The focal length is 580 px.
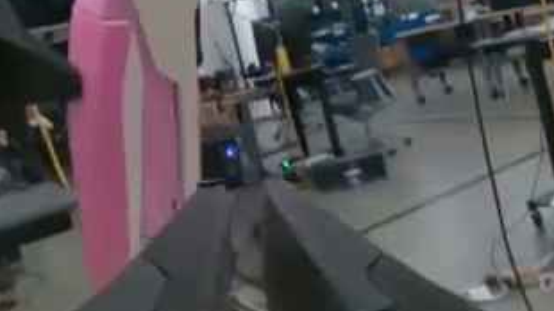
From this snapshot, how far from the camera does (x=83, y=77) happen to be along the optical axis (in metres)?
0.236

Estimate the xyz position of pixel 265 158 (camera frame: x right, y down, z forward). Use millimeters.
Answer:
(-121, 16, 5257)

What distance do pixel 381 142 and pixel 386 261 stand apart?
535.1 cm

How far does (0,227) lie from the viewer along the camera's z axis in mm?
1138

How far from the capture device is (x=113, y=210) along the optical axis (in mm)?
263

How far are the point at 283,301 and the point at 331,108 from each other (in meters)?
5.036

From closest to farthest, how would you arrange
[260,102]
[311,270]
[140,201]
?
[311,270] < [140,201] < [260,102]

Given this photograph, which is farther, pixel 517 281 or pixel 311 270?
pixel 517 281

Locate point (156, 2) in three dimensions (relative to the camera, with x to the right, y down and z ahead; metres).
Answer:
(-0.049, -0.062, 0.224)

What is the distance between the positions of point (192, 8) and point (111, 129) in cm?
6.2

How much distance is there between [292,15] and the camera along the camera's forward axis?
488.2cm

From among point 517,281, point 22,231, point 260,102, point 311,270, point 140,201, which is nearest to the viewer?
point 311,270

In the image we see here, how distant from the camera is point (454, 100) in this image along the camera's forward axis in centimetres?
592.9

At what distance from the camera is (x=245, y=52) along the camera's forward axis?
548.1cm

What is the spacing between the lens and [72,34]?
0.239m

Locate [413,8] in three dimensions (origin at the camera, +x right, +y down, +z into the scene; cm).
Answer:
(129.8, -143.0, 569.4)

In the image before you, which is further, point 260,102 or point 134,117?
point 260,102

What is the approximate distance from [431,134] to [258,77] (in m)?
1.692

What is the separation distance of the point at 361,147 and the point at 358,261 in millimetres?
5040

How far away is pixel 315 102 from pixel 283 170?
0.753 meters

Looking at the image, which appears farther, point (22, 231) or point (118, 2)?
point (22, 231)

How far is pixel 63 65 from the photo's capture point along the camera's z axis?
239mm

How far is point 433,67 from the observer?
5861 millimetres
